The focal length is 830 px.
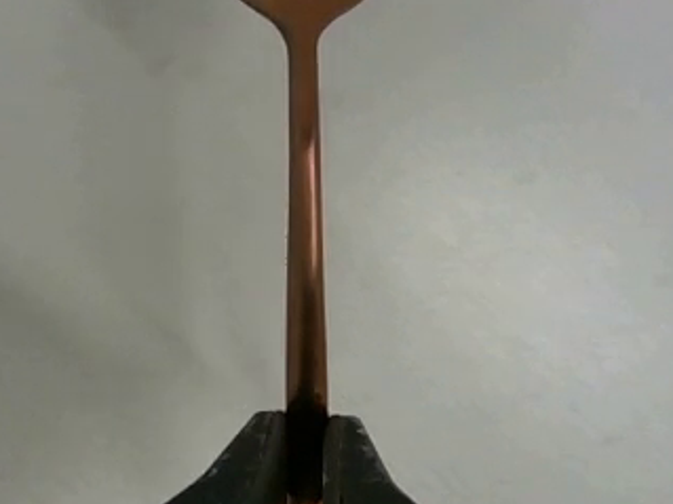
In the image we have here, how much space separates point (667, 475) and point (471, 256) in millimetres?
86

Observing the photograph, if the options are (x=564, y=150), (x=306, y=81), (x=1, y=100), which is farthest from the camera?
(x=564, y=150)

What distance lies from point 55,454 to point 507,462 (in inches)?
4.47

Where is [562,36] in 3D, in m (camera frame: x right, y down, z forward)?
(0.055, -0.052, 0.206)

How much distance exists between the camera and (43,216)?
0.186 meters

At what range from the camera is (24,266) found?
186 mm

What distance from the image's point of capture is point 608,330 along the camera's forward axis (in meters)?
0.215

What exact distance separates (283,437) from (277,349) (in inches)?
2.82

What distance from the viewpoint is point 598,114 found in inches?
8.25

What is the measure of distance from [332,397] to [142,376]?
46mm

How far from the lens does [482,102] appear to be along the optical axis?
20.4 cm

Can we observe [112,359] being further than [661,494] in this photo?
No

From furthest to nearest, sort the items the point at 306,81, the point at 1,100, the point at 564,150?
the point at 564,150 > the point at 1,100 > the point at 306,81

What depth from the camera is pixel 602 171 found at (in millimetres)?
211

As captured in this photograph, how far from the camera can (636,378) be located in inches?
8.59

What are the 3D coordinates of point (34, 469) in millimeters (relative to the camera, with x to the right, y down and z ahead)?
(-71, 51, 190)

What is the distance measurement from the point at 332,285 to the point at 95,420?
64 millimetres

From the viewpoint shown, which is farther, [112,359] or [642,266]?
[642,266]

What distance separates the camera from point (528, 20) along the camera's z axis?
20.4 centimetres

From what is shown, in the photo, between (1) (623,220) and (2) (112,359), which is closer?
(2) (112,359)

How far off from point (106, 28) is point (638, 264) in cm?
14.2

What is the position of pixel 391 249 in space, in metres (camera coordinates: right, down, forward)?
(0.013, 0.000, 0.202)

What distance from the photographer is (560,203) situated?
0.210 metres
